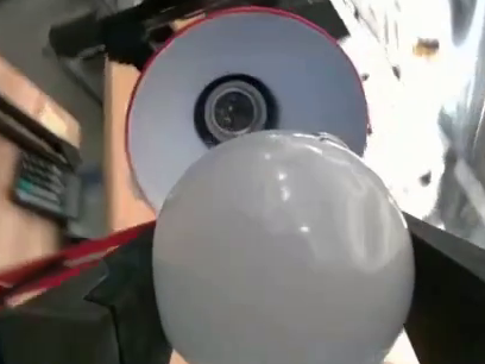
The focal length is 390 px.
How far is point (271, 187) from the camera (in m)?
0.074
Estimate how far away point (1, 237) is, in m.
0.642
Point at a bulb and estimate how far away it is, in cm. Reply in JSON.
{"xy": [283, 264], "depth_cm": 7.1}
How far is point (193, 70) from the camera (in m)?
0.176
